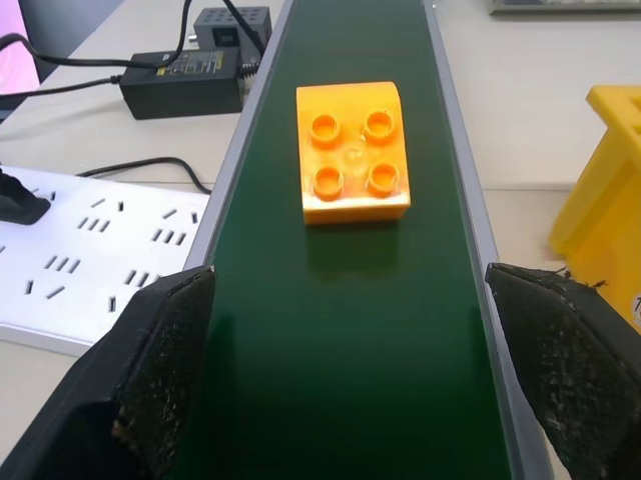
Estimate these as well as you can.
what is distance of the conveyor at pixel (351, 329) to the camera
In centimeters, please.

10.5 centimeters

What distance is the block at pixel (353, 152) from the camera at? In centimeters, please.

11.6 centimeters

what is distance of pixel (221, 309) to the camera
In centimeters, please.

11.1 centimeters

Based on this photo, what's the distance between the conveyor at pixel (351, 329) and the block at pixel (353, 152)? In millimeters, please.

51 millimeters

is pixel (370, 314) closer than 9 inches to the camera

yes

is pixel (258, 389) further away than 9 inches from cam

no

